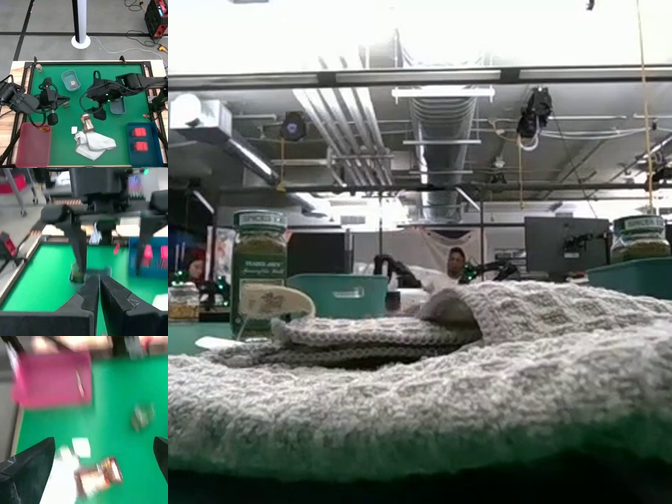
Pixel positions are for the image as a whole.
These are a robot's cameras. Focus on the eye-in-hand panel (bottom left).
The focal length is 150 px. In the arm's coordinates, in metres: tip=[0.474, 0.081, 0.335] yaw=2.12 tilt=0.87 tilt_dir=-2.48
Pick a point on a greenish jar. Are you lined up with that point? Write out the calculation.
Greenish jar: at (141, 417)
Where the gripper would land, going straight down: (113, 485)
Gap right in the image ≈ 0.076 m
Gap up in the image ≈ 0.143 m
Image right, in the arm's axes = (cos(yaw), sin(yaw)) = (cos(2.12), sin(2.12)) = (-0.522, 0.853)
Image up, in the arm's axes = (-sin(yaw), cos(yaw)) = (-0.853, -0.522)
Move = gap right × image right + gap up × image up = 0.076 × (-0.522, 0.853) + 0.143 × (-0.853, -0.522) = (-0.162, -0.010) m
New position = tip + move = (0.474, 0.081) + (-0.162, -0.010) = (0.312, 0.071) m
Distance to move = √((-0.162)² + (-0.010)²) = 0.162 m
Lined up (within 0.02 m)? 0.162 ≥ 0.02, so no
